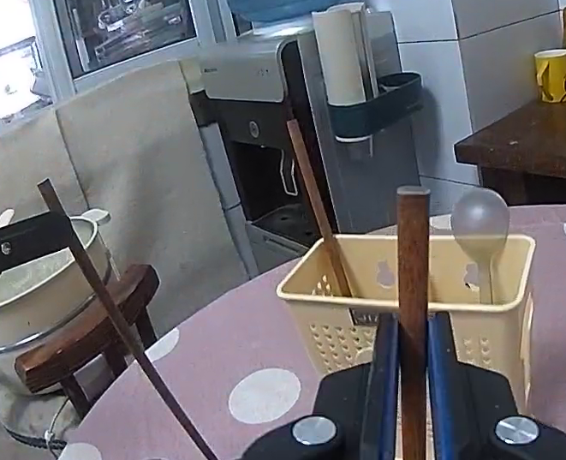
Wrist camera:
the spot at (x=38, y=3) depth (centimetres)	94.9
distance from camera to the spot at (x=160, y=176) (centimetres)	116.4
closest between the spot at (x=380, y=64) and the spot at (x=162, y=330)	spot at (x=380, y=64)
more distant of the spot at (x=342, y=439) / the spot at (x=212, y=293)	spot at (x=212, y=293)
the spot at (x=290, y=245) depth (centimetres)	113.7
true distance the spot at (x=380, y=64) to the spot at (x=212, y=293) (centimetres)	67.5
